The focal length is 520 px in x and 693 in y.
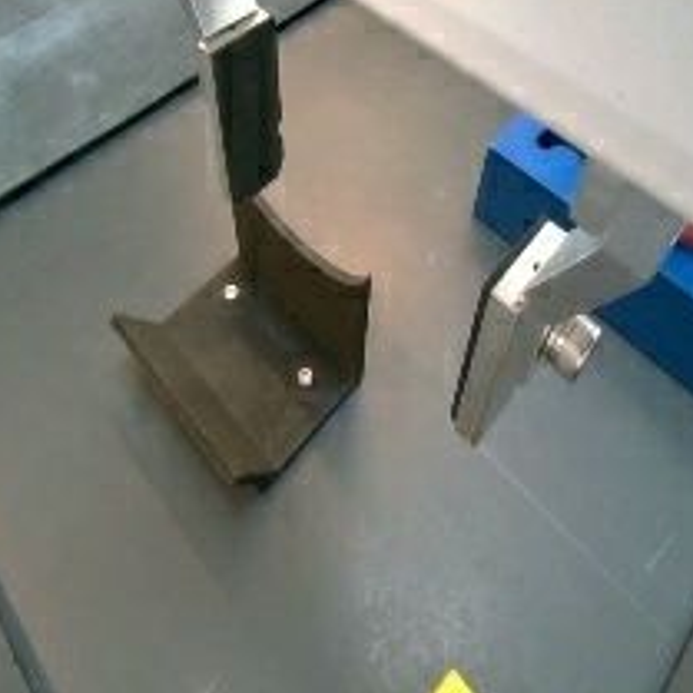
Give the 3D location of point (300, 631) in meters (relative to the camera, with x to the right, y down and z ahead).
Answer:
(-0.025, 0.114, 0.270)

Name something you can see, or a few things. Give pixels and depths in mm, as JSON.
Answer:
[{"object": "blue board", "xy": [528, 184], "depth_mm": 373}, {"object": "fixture", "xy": [250, 366], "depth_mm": 338}]

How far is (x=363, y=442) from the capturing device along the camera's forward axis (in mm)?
324

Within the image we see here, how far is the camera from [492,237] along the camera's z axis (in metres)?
0.412

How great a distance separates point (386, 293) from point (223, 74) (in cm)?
24.3

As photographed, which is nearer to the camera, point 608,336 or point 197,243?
point 608,336

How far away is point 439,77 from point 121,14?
0.293m

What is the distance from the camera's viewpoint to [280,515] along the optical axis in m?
0.299

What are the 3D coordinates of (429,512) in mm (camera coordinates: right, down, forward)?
(49, 74, 304)

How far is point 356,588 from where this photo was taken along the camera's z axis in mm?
282

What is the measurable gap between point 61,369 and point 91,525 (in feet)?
0.305

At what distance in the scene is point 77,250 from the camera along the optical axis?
1.280 ft

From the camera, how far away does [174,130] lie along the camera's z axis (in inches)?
18.09

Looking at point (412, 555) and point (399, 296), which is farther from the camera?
point (399, 296)

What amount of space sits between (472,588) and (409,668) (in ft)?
0.161

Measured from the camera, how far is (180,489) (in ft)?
0.999

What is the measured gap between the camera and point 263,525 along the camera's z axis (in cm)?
29.6

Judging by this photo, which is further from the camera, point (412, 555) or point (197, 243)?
point (197, 243)
